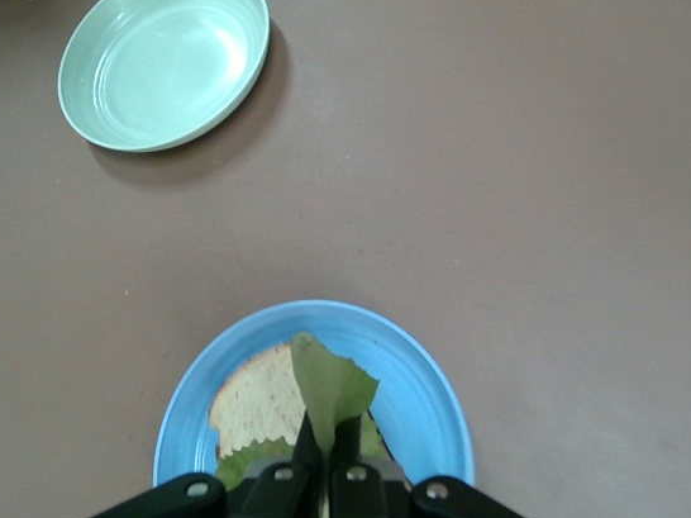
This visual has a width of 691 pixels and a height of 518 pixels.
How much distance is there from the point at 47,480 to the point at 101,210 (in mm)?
207

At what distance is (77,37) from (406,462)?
18.22 inches

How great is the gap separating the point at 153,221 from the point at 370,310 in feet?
0.638

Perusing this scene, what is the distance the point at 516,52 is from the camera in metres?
0.375

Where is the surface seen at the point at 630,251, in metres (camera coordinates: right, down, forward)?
(0.186, -0.005, 0.309)

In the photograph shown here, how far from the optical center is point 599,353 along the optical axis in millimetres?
294

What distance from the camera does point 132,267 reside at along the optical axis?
0.391m

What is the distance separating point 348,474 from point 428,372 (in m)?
0.186

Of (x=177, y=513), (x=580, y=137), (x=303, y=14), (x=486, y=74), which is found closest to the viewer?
(x=177, y=513)

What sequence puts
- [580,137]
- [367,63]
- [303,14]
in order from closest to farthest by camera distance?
[580,137], [367,63], [303,14]

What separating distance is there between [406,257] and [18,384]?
1.018 ft

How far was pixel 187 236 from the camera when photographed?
38.9 centimetres

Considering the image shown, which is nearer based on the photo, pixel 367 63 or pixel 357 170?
pixel 357 170

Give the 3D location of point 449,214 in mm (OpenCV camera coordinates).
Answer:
(74, -31, 345)

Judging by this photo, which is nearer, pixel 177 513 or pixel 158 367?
pixel 177 513

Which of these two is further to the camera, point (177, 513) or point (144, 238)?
point (144, 238)

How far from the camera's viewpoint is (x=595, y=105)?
0.346 m

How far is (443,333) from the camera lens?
1.052 feet

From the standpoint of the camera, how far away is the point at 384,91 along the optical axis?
39.1 cm

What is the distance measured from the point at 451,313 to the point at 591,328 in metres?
0.088

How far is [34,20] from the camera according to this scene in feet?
1.685

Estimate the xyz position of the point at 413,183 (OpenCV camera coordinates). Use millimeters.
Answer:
(50, -56, 360)

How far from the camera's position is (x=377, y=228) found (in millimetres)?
354
